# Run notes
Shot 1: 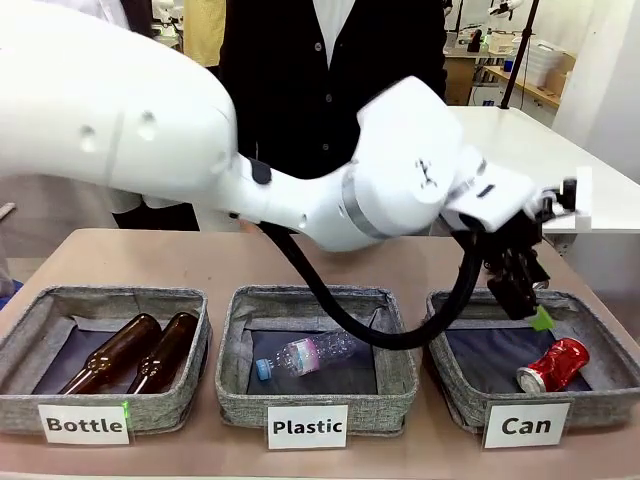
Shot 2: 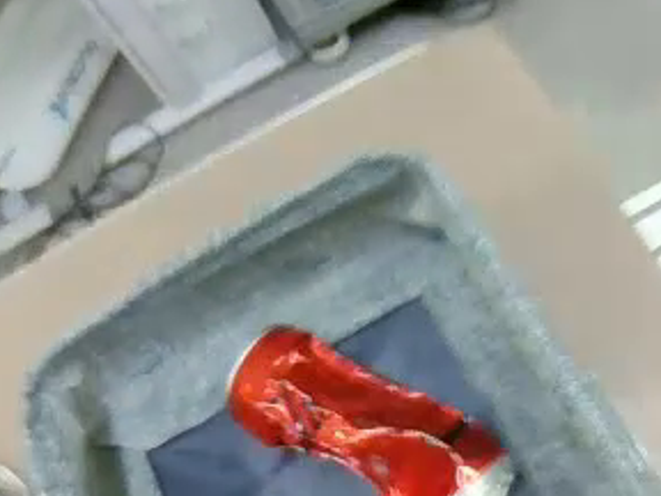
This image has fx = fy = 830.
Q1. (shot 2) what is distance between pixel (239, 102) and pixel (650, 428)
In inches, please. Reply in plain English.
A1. Just about 54.7 inches.

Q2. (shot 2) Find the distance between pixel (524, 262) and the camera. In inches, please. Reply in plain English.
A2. Roughly 16.2 inches.

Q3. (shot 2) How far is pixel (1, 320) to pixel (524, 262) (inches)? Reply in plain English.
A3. roughly 12.8 inches

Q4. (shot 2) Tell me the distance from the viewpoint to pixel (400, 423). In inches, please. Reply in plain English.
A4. I'd estimate 13.6 inches.

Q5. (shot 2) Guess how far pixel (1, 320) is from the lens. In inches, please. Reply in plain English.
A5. That's 19.8 inches.

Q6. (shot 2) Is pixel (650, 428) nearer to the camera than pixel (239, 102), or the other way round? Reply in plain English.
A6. It's pixel (650, 428).

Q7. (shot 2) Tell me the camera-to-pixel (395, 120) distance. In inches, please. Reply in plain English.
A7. About 18.6 inches from the camera.

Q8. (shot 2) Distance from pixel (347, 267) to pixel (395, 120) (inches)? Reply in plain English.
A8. Just about 4.1 inches.

